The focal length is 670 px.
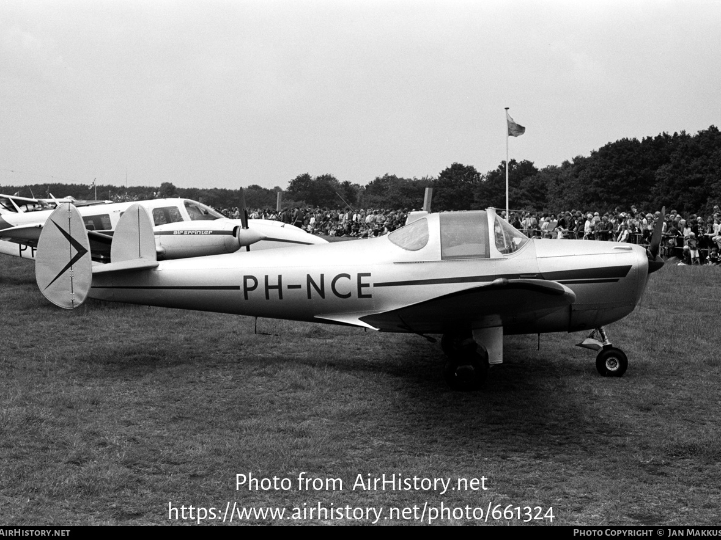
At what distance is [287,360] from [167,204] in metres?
6.69

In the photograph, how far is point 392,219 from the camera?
35.7m

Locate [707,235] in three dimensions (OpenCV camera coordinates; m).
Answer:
(10.33, -1.03, 19.99)

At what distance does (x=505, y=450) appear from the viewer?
546 centimetres

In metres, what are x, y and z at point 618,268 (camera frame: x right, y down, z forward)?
(2.79, -0.02, 7.25)

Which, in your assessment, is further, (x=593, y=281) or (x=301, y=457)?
(x=593, y=281)

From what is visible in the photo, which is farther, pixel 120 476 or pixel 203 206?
pixel 203 206

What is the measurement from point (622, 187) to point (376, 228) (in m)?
47.5

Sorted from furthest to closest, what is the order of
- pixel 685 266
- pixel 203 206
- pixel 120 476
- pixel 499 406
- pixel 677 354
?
1. pixel 685 266
2. pixel 203 206
3. pixel 677 354
4. pixel 499 406
5. pixel 120 476

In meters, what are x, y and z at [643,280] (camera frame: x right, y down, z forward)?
(3.07, 0.11, 7.28)

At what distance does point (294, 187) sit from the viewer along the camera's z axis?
78573 millimetres

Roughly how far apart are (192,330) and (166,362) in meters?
1.99

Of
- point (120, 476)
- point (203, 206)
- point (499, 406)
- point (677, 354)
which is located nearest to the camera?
point (120, 476)

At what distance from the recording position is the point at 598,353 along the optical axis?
7.90 meters

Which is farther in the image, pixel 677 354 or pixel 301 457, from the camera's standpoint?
pixel 677 354

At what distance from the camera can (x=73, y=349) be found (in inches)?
349

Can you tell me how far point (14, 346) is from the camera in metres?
8.83

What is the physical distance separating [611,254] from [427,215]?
2.06 m

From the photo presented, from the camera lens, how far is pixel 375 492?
4.64m

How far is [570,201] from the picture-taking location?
78.8 m

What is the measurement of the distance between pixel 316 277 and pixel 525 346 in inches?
132

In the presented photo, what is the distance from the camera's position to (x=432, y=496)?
4.58 meters

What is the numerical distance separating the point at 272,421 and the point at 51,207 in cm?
3051
